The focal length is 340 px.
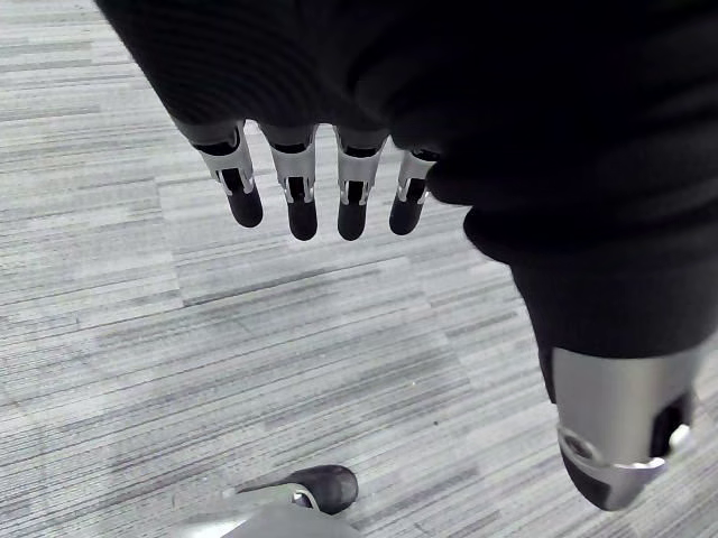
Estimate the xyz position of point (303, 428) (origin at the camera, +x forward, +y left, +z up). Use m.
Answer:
(0.528, 0.101, -0.233)

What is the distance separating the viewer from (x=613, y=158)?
40mm

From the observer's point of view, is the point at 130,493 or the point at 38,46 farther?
the point at 38,46

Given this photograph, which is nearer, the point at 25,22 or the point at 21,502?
the point at 21,502

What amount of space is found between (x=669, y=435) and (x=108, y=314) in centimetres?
68.0

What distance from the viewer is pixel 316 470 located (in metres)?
0.497

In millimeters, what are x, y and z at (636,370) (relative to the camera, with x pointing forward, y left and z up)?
(71, -56, -19)

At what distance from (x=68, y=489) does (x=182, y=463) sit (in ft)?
0.450

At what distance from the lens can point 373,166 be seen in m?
0.145

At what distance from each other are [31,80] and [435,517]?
3.812ft

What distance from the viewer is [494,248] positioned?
63 millimetres

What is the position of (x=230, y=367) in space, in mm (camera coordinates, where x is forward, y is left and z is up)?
(548, 223, -142)

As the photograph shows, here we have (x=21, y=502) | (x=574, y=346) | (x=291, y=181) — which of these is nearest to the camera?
(x=574, y=346)

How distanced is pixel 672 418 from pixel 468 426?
549mm

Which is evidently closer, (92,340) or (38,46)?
(92,340)

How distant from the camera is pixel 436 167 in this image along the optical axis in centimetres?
6.3

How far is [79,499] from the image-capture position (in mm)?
435

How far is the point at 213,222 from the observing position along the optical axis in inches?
26.17

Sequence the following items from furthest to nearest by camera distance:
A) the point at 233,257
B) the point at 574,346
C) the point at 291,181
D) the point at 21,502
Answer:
the point at 233,257 > the point at 21,502 > the point at 291,181 > the point at 574,346

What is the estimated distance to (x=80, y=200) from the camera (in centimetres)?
63.3

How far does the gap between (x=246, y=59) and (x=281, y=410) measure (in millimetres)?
544

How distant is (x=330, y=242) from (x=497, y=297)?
369mm

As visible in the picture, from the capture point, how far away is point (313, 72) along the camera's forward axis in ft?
0.210
